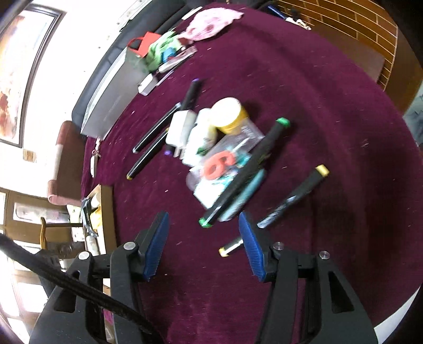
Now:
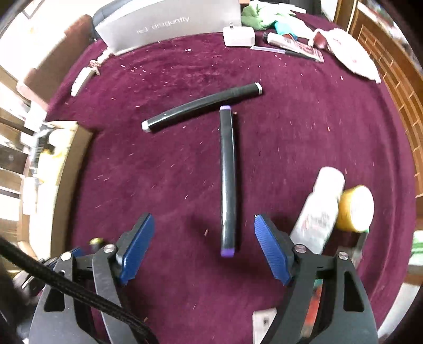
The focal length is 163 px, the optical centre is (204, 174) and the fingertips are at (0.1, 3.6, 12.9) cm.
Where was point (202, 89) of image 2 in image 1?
[145, 129]
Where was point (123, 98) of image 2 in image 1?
[118, 159]
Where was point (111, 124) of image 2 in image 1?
[118, 176]
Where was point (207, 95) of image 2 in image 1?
[148, 131]
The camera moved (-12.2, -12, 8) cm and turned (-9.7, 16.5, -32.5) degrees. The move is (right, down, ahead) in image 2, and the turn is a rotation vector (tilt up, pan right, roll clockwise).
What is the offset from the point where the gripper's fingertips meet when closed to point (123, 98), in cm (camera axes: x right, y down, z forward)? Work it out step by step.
Same point in image 1: (118, 159)
Lens distortion: significant, but it mostly cancels in the depth
With the camera's turn undone = (118, 159) rotated by (9.7, -16.5, 32.5) degrees = (79, 52)
Disparity in y = 52 - 98 = -46 px
Pixels from centre = 52 - 174 = -122 px
Depth = (focal length * move down - pixels from centre * move ahead) / disparity = (163 * (-12) - (-122) * 8) / (-46) = (-1956 - (-976)) / (-46) = -980 / (-46) = 21.3 cm
Right of the camera ≈ -12.8 cm
Down from the camera ≈ -11.9 cm
Offset = (right, down, depth) - fingertips = (-12.8, -11.9, 21.3) - (0.1, 3.6, 12.9) = (-12.9, -15.5, 8.4) cm
Between the fingers? no
